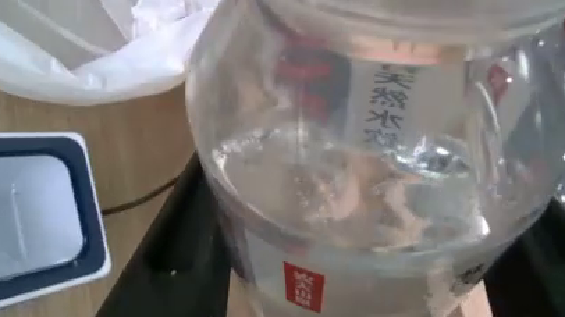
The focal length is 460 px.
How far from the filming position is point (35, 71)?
0.27 metres

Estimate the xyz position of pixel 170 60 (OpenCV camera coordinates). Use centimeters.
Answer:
(-8.4, -7.5, 34.6)

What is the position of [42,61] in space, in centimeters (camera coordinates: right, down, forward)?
(-13.9, -5.6, 26.9)

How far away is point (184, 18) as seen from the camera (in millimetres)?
368

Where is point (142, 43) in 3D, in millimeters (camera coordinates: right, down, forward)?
(-104, -86, 344)

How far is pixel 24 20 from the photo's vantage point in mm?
355

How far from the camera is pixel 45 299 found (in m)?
0.31

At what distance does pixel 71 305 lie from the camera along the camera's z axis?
32.7 centimetres

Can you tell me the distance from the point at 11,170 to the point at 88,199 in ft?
0.15

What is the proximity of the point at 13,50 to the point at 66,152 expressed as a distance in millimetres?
64

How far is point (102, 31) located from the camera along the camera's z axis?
0.41 m

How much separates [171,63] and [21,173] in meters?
0.13

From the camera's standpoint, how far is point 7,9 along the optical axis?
13.66 inches

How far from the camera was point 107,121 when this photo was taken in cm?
40.3

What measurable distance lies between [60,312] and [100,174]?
0.362ft

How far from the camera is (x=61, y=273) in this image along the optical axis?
26.0 cm
